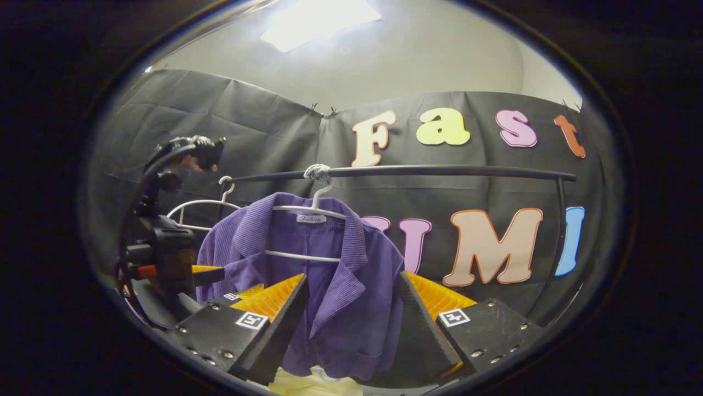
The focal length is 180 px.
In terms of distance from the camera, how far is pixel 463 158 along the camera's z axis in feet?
1.660

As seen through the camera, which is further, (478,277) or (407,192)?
(407,192)

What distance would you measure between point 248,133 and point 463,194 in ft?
2.953

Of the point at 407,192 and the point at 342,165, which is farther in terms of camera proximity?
the point at 342,165

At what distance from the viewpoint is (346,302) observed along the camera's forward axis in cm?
21.6

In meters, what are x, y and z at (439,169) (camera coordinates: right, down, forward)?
(0.125, -0.053, 0.225)

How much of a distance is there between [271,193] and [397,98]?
0.842 m

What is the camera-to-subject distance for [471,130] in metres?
0.509

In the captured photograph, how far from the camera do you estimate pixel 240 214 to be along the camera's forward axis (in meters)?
0.230

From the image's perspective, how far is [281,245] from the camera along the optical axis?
25.1 centimetres

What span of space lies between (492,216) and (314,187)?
750 mm

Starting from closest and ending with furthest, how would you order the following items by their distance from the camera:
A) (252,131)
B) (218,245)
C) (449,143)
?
(218,245)
(449,143)
(252,131)

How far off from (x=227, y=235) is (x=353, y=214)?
20.9 cm

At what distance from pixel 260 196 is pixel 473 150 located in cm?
84.2

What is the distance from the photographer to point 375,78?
767mm

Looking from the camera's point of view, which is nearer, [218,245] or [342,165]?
[218,245]

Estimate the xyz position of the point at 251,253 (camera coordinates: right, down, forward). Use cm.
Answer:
(-13.2, 7.5, 19.3)

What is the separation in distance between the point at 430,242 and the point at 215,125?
3.271 feet

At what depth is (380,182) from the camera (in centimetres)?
66.7

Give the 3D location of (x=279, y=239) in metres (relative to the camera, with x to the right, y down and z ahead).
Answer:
(-0.114, 0.066, 0.251)

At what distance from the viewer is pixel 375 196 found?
2.188ft

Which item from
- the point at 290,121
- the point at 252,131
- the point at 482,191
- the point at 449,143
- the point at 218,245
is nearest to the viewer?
the point at 218,245

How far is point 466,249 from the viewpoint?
0.424 m
